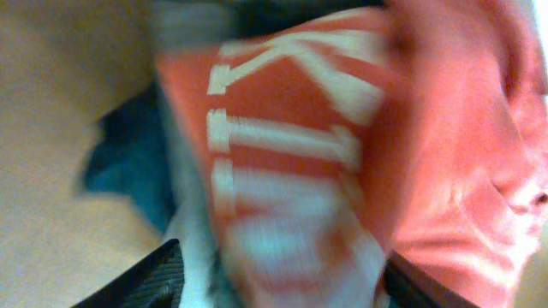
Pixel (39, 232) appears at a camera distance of 178 mm.
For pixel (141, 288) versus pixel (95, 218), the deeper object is pixel (95, 218).
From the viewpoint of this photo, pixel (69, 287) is 194 mm away.
